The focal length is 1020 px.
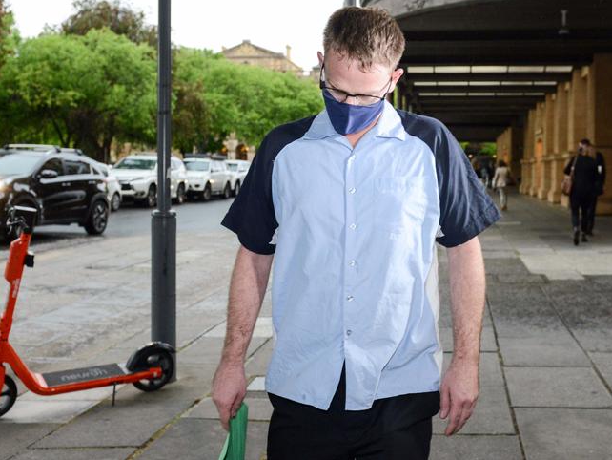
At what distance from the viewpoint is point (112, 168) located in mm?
31723

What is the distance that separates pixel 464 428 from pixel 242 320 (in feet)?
8.85

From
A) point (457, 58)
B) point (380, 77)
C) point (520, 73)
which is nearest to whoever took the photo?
point (380, 77)

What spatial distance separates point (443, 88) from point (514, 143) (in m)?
21.0

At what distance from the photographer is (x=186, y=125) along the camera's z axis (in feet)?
161

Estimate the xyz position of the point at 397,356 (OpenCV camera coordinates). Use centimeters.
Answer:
(21, 30, 240)

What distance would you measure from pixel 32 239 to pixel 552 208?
16.2 m

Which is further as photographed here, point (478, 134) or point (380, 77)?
point (478, 134)

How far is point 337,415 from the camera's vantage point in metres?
2.38

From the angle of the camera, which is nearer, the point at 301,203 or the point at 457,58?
the point at 301,203

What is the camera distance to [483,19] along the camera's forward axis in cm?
1852

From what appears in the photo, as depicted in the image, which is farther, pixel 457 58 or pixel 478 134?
pixel 478 134

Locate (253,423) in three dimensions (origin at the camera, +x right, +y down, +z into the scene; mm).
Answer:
(-267, 975, 5154)

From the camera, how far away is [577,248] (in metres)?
15.5

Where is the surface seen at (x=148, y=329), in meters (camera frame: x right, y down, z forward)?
(-1.33, 0.84, 8.60)

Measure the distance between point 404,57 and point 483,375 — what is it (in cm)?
1904

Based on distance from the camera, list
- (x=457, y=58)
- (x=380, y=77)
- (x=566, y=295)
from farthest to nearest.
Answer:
(x=457, y=58), (x=566, y=295), (x=380, y=77)

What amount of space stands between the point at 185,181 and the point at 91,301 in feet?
77.3

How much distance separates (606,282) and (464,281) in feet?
29.7

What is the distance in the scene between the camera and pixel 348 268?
7.75 feet

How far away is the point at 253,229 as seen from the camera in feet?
8.48

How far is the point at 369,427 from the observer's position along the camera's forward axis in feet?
7.80

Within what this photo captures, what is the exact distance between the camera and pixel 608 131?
80.6ft
